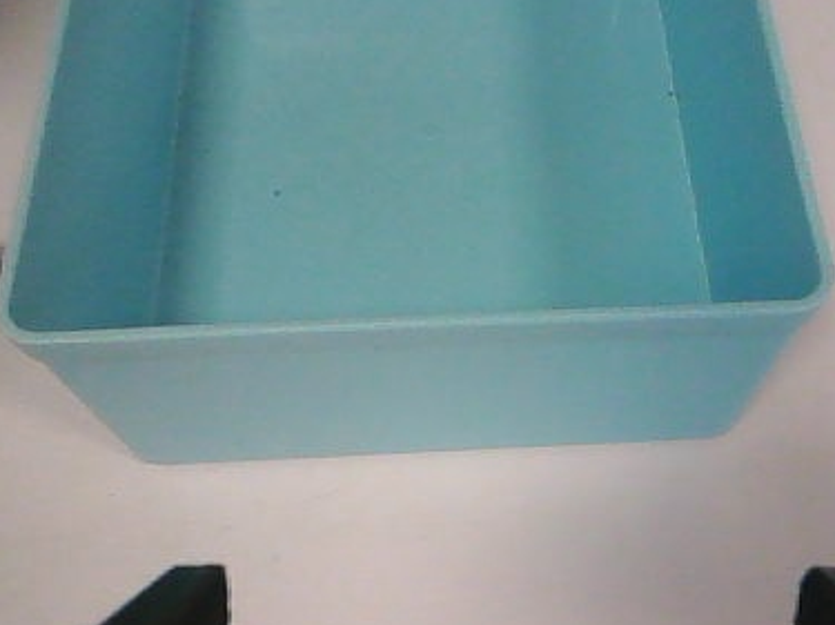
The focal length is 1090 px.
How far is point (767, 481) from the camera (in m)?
0.399
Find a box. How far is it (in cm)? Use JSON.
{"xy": [419, 161], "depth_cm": 46.0}
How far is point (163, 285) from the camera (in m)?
0.430
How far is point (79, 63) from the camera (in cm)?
37.2
